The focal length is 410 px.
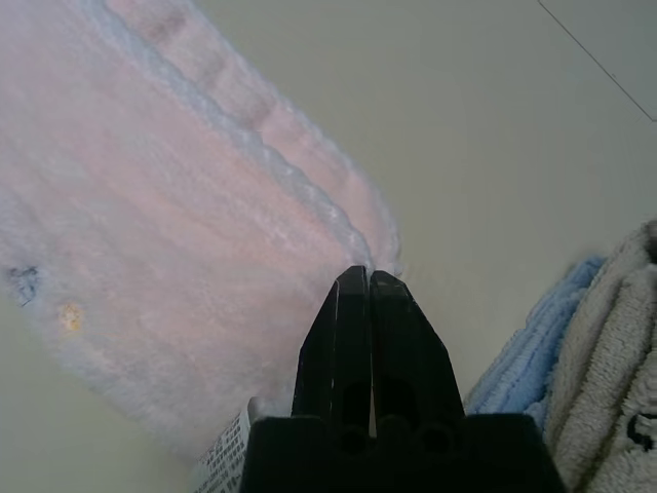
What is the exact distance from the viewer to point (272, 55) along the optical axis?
0.210 metres

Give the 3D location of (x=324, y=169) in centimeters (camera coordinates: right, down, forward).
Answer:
(0.0, -3.4, 17.9)

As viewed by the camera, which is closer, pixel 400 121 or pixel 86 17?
pixel 86 17

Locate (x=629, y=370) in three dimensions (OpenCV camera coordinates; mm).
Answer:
(95, 38, 126)

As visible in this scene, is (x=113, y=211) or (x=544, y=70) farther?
(x=544, y=70)

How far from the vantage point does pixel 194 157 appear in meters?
0.159

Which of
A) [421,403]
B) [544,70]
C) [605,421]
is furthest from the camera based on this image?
[544,70]

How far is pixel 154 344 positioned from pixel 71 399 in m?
0.032

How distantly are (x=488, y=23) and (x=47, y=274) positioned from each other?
309 mm

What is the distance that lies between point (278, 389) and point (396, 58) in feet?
0.653

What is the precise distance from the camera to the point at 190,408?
13.0cm

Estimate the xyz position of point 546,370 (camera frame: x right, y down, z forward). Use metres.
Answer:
(0.091, 0.050, 0.165)

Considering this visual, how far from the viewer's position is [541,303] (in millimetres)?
203

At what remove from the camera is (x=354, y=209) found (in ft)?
0.584

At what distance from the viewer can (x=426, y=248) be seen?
19.5 centimetres

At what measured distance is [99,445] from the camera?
12.8 centimetres

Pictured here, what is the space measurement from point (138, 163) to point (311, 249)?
0.073 metres

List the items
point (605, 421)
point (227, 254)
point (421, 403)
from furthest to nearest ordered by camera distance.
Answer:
point (227, 254), point (605, 421), point (421, 403)

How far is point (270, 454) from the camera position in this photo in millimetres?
60

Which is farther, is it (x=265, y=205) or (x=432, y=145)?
(x=432, y=145)

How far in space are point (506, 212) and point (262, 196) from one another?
0.138m

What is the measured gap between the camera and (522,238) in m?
0.217

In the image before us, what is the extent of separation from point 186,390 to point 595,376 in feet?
0.439
